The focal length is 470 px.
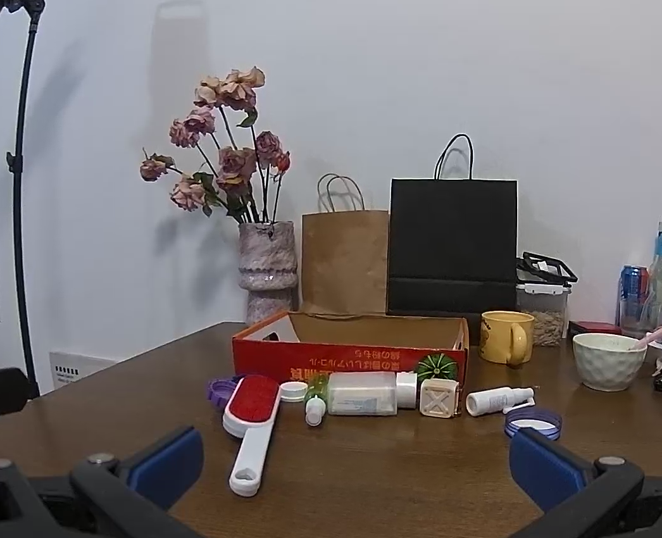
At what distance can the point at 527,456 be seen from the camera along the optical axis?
11.0 centimetres

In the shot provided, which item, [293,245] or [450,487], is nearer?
[450,487]

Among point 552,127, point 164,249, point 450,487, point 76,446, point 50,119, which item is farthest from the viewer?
point 50,119

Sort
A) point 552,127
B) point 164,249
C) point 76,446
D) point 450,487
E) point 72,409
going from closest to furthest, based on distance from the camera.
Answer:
1. point 450,487
2. point 76,446
3. point 72,409
4. point 552,127
5. point 164,249

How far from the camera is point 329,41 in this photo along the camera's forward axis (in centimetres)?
103.6

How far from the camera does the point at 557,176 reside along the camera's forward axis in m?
0.908

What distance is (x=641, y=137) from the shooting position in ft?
2.736

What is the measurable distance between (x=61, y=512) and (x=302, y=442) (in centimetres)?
42.9

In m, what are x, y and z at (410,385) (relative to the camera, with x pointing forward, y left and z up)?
(0.546, -0.095, -0.138)

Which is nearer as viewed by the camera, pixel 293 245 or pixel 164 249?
pixel 293 245

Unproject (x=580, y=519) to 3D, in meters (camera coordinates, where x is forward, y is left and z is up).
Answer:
(0.059, -0.040, -0.039)

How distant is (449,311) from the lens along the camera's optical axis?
2.931 ft

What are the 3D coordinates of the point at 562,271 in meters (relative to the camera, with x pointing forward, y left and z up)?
(0.861, -0.461, 0.002)

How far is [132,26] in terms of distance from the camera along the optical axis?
121.5 centimetres

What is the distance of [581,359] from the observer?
60.2cm

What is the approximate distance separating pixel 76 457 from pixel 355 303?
658 millimetres

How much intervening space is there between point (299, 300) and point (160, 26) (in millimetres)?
902

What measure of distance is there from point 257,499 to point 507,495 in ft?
0.714

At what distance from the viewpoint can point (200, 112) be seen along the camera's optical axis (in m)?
0.881

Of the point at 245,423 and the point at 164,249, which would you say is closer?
the point at 245,423

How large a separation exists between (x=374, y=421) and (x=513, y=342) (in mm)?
309

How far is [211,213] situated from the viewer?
1.104 metres

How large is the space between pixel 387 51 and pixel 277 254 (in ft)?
1.730
